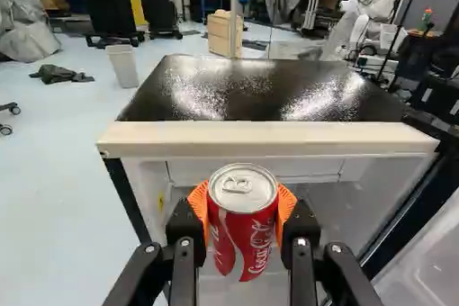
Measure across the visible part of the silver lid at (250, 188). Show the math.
True size: about 5.9 cm
Edges: (208, 188), (276, 188)
Size in pixels = 276 - 208 = 68 px
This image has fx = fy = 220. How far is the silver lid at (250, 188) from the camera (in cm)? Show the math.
Distance = focal length * true size / size in pixels = 220 * 5.9 / 68 = 19.1 cm
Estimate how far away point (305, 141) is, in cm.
26.9
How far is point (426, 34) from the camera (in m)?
2.11
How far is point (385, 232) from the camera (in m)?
0.40
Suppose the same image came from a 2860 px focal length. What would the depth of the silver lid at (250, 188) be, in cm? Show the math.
Distance = focal length * true size / size in pixels = 2860 * 5.9 / 68 = 248.1 cm
